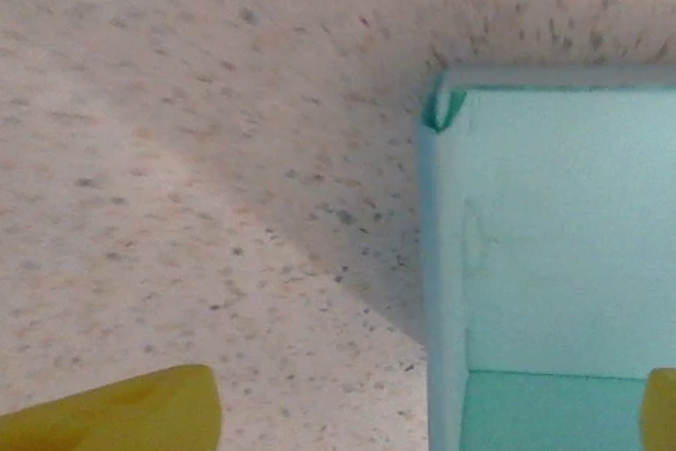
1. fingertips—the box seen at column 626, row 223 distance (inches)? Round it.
About 4 inches.
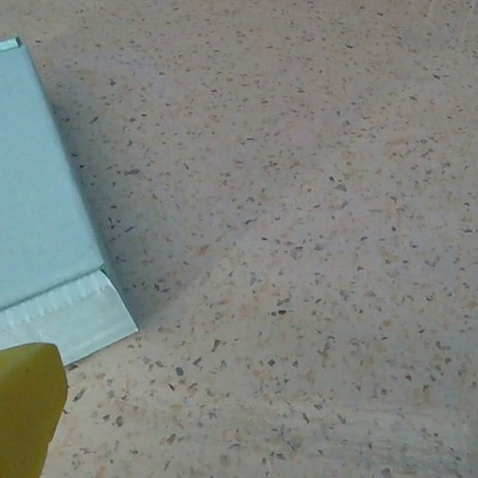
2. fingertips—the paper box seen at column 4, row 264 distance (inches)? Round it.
About 4 inches.
